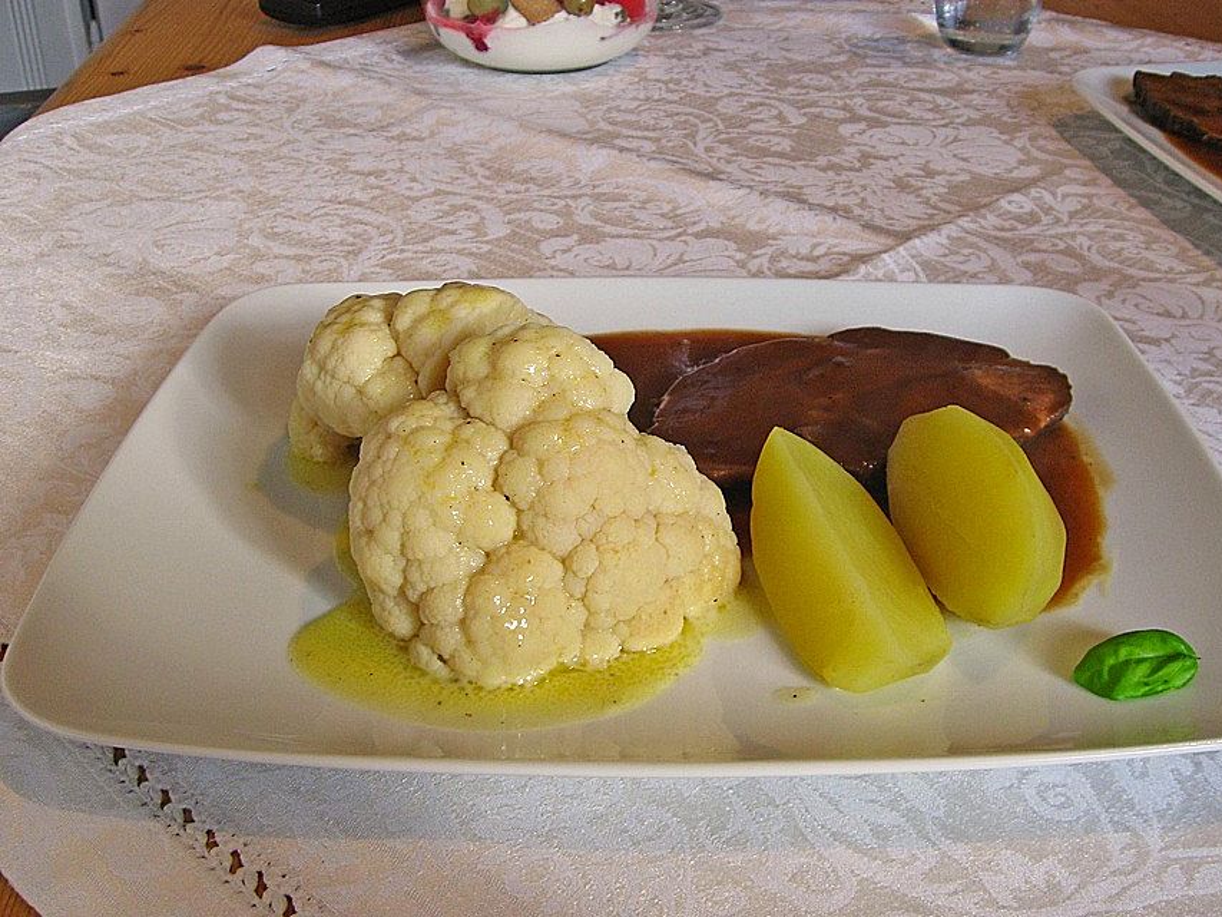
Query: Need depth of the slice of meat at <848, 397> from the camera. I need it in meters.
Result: 0.529
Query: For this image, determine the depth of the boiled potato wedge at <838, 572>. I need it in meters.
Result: 0.444
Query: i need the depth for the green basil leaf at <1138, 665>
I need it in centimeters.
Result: 43.1
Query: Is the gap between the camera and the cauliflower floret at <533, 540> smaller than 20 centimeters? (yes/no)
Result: no
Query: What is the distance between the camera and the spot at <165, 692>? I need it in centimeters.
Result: 43.4
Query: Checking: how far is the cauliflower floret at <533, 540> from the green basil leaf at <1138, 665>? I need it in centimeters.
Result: 14.1
